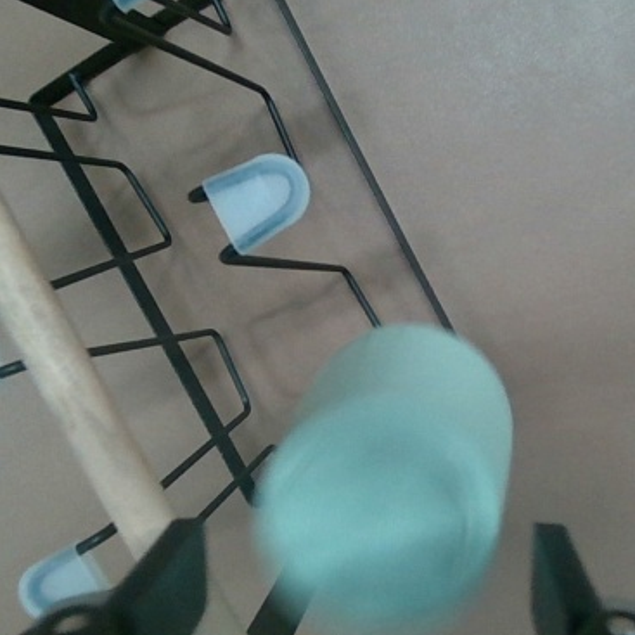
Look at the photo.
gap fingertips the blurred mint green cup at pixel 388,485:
1.5 cm.
